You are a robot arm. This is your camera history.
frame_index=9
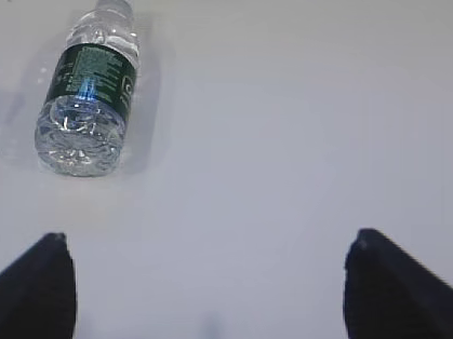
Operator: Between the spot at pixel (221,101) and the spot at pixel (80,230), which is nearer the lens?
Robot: The spot at pixel (80,230)
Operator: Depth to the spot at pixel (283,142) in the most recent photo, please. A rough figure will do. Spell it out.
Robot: Four hundred seventeen millimetres
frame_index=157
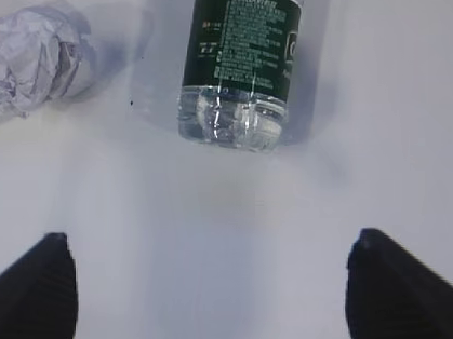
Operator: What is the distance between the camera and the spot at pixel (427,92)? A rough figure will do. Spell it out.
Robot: Three hundred sixteen millimetres
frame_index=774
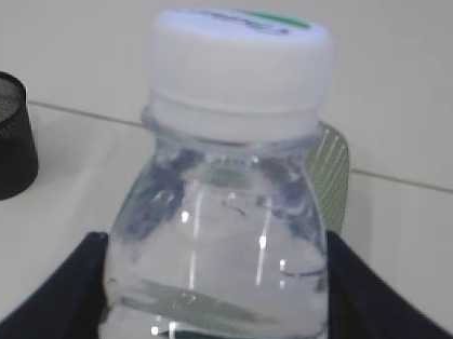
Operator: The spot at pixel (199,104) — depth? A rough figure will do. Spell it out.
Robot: One hundred twenty-one millimetres
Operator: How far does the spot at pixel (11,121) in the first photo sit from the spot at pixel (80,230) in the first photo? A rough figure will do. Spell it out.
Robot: One hundred sixteen millimetres
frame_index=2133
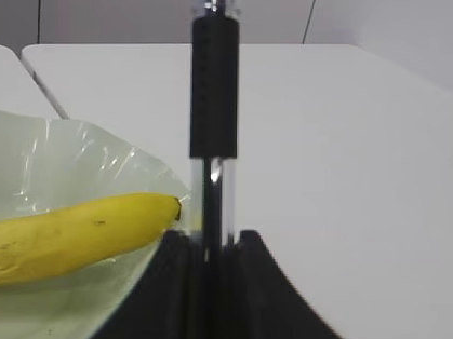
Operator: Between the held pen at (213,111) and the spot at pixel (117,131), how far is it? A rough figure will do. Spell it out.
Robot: Four hundred fifteen millimetres
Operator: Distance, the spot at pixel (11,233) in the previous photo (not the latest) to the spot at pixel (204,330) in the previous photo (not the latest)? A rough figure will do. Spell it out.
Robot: Four hundred seventy-one millimetres
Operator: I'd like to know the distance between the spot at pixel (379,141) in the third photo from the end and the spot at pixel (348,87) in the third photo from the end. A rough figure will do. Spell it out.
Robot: Thirty-six millimetres
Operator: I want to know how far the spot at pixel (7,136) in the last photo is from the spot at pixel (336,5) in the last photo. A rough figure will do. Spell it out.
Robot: Eight hundred thirty-five millimetres
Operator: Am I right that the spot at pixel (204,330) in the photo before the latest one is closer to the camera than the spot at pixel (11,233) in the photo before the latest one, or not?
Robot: Yes
